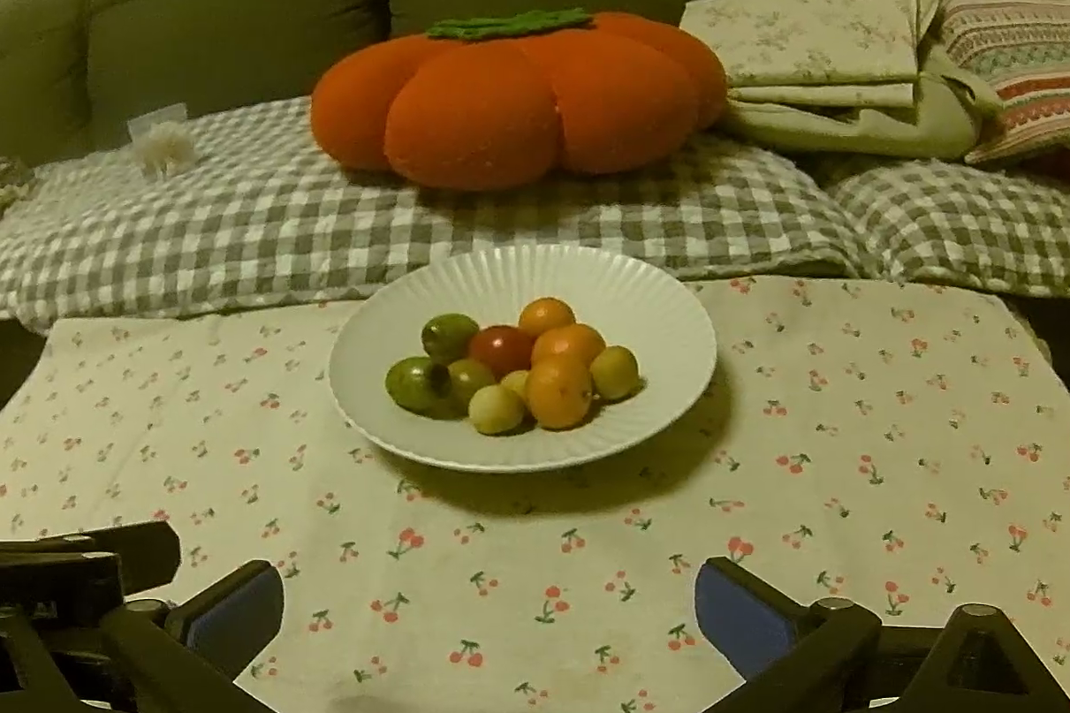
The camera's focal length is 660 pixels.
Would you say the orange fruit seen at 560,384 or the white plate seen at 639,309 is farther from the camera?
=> the white plate
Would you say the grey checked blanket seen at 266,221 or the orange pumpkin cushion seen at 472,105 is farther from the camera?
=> the grey checked blanket
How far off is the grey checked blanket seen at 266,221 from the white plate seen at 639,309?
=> 30.4 cm
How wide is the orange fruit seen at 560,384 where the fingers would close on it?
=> 3.3 cm
